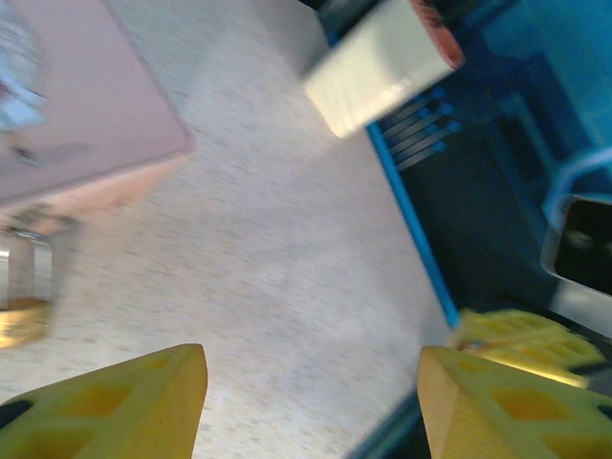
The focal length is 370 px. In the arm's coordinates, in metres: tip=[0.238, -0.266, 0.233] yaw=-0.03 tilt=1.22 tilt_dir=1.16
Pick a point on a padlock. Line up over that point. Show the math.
Padlock: at (21, 320)
Going straight down, the gripper lands at: (53, 425)
Offset right in the image: about -0.040 m
Offset up in the image: about 0.054 m
Image right, in the arm's axes = (cos(yaw), sin(yaw)) = (cos(-0.03), sin(-0.03)) = (1.000, -0.030)
Image up, in the arm's axes = (-sin(yaw), cos(yaw)) = (0.030, 1.000)
Move = offset right * image right + offset up * image up = -0.040 * (1.000, -0.030) + 0.054 * (0.030, 1.000) = (-0.038, 0.055) m
New position = tip + move = (0.238, -0.266) + (-0.038, 0.055) = (0.200, -0.211) m
Distance to move = sqrt((-0.038)^2 + 0.055^2) = 0.067 m
Lined up already (within 0.02 m)? 0.067 >= 0.02, so no
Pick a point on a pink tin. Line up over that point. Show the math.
Pink tin: at (76, 105)
Going straight down, the gripper lands at: (53, 425)
Offset right in the image: about -0.067 m, ignoring height (the point only appears right of the landing spot because of the viewpoint)
Offset up in the image: about 0.162 m
Image right, in the arm's axes = (cos(yaw), sin(yaw)) = (cos(-0.03), sin(-0.03)) = (1.000, -0.030)
Image up, in the arm's axes = (-sin(yaw), cos(yaw)) = (0.030, 1.000)
Move = offset right * image right + offset up * image up = -0.067 * (1.000, -0.030) + 0.162 * (0.030, 1.000) = (-0.062, 0.164) m
New position = tip + move = (0.238, -0.266) + (-0.062, 0.164) = (0.176, -0.102) m
Distance to move = sqrt((-0.062)^2 + 0.164^2) = 0.175 m
Lined up already (within 0.02 m)? 0.175 >= 0.02, so no
